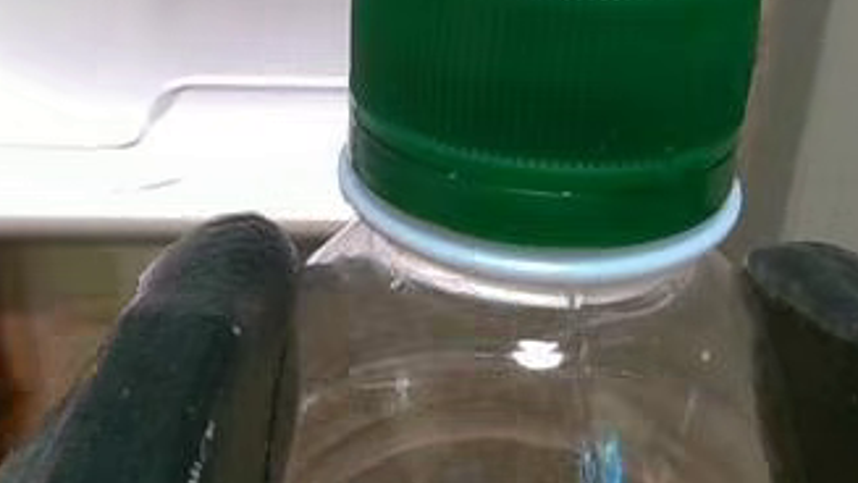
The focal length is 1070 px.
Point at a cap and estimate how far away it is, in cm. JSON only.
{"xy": [554, 51], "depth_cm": 6.7}
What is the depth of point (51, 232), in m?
0.418
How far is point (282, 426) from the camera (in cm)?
8.5
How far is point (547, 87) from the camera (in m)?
0.068
